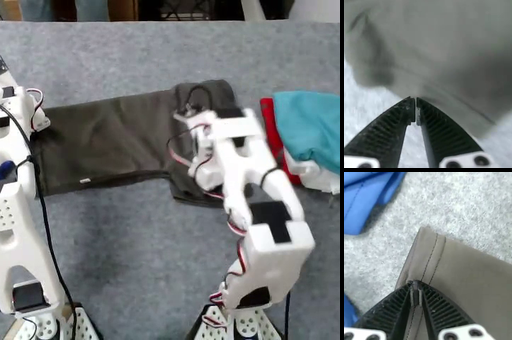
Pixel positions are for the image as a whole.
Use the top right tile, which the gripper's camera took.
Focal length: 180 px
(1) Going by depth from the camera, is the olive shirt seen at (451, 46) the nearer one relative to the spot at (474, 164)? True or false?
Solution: false
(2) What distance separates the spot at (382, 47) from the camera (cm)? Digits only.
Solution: 11.9
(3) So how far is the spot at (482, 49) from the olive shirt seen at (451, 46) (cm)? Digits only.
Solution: 2.0
